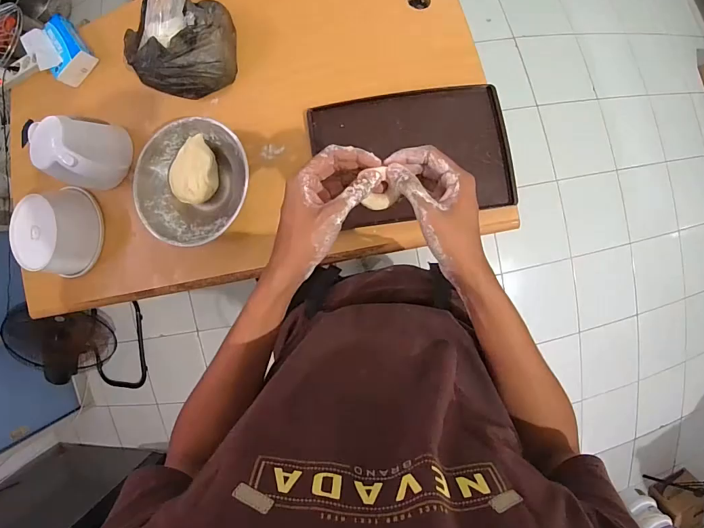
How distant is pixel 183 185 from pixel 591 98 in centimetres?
151.9

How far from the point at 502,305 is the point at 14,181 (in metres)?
1.177

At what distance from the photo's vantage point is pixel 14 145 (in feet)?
2.629

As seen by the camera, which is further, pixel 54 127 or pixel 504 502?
pixel 54 127

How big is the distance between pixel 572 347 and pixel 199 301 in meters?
1.494

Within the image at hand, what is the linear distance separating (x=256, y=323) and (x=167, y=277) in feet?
1.716

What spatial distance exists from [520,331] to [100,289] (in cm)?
87.5

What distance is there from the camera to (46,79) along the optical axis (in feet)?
2.537

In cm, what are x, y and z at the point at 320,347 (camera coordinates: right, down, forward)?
(-2.8, 7.4, 36.7)

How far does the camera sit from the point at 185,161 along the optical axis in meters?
0.735

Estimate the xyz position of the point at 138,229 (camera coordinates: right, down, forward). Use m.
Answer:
(-0.460, -0.074, 0.819)

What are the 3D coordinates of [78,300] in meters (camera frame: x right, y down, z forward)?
(-0.653, 0.090, 0.844)

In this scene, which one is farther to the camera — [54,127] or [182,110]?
[182,110]

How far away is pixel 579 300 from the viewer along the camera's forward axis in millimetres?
1438

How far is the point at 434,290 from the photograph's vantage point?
0.511 metres

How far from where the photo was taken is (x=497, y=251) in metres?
1.479

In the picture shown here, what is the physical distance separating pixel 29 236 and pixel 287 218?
2.254ft

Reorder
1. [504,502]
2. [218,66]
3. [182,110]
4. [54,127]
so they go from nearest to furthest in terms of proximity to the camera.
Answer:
[504,502] → [54,127] → [218,66] → [182,110]

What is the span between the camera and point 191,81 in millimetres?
720

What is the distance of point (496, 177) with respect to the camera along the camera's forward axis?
0.738 metres

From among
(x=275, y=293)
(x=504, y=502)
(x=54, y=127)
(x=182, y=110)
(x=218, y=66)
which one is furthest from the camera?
(x=182, y=110)

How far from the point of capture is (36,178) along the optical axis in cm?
79.5

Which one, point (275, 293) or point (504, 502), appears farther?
point (275, 293)
